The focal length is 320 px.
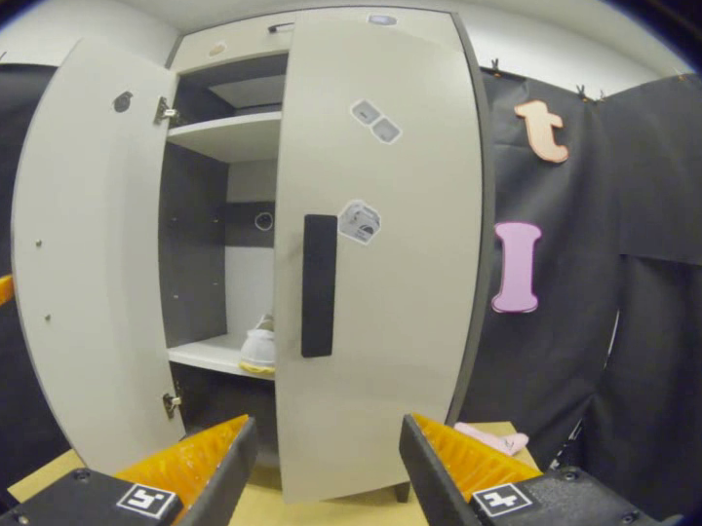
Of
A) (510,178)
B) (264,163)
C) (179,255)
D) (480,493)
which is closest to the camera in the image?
(480,493)

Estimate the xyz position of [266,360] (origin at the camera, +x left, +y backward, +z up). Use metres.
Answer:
(0.125, -0.428, -0.164)

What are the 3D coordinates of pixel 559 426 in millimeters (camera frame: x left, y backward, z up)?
(-886, -890, -704)

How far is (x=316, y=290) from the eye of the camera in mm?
305

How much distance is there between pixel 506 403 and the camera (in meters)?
0.933

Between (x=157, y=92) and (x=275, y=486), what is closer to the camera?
(x=157, y=92)

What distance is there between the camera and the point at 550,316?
0.895m

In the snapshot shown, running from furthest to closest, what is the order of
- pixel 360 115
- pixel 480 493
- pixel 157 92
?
pixel 157 92 → pixel 360 115 → pixel 480 493

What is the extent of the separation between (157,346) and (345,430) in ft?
1.163

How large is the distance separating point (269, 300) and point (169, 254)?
0.292 metres

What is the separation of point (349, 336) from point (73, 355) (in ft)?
1.170

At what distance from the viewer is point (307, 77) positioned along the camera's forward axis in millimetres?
298

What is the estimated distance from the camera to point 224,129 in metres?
0.445

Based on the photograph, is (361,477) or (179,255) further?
(179,255)

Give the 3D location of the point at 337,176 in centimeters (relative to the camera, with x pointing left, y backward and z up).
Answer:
(1.2, -31.4, 10.3)

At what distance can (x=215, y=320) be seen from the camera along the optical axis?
2.226 feet

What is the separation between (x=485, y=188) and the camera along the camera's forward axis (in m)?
0.364

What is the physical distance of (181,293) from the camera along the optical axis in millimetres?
542

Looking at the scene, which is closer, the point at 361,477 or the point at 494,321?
the point at 361,477

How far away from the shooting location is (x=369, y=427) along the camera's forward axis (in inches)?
13.77

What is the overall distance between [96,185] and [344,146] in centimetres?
32.5

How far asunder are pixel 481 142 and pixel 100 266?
1.775ft

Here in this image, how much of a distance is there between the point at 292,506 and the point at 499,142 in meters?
1.272
